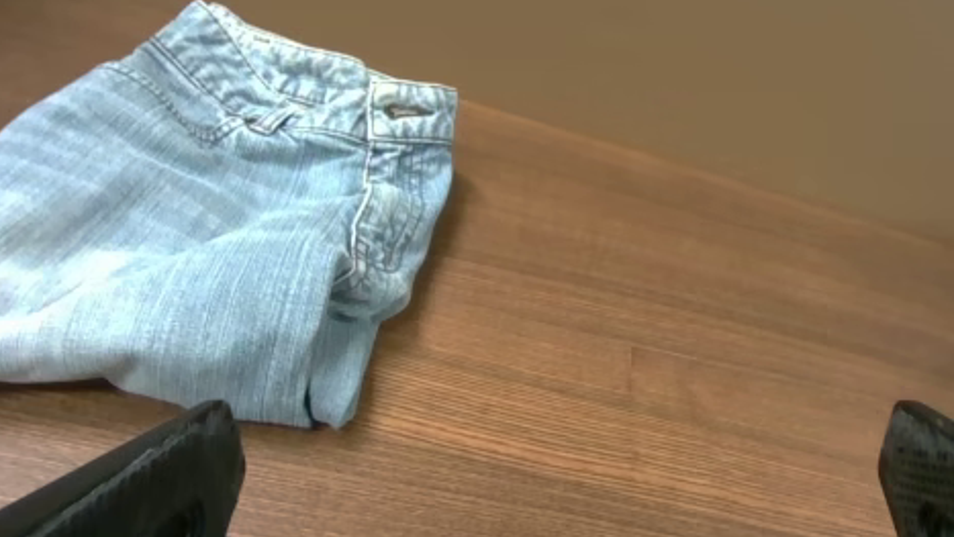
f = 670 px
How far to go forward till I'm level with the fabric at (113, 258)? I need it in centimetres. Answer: Roughly 17.9 centimetres.
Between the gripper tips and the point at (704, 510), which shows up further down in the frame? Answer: The point at (704, 510).
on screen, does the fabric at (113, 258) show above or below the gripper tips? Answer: Above.
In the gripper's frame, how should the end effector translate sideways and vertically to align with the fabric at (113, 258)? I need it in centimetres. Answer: 20.1 centimetres to the left and 7.9 centimetres down.
